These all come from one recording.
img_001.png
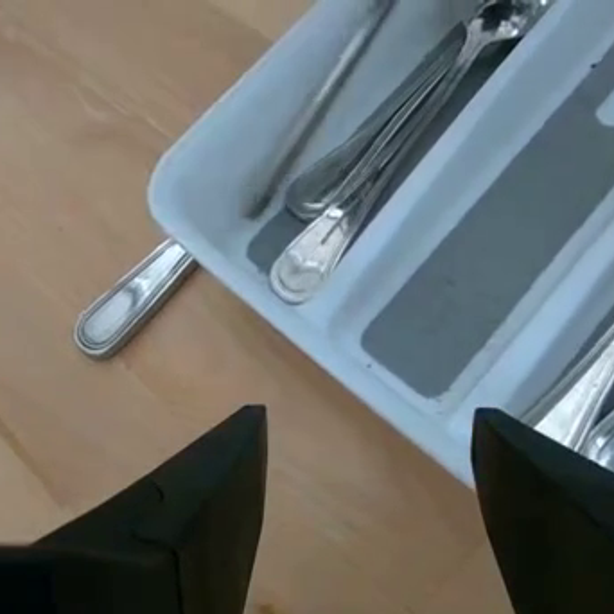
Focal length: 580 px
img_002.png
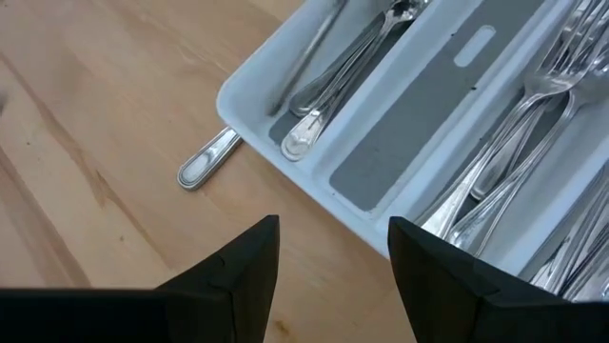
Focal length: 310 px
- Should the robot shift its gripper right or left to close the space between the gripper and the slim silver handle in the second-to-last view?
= left
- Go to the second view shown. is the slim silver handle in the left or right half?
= left
